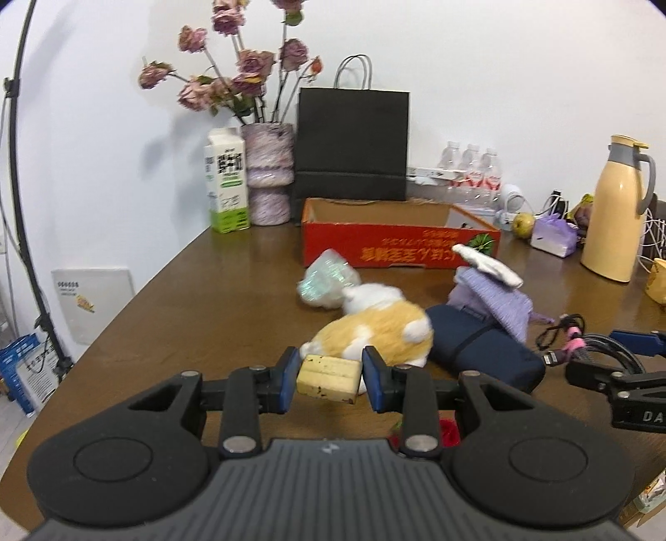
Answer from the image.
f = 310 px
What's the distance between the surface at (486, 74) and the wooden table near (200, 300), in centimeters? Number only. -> 91.5
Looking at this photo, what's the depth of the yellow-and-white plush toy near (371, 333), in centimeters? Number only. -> 23.3
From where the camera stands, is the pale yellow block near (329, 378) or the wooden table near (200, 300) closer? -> pale yellow block
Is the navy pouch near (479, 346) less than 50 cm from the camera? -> Yes.
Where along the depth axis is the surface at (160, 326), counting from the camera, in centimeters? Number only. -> 31.7
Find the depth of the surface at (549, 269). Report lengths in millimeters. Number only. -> 511
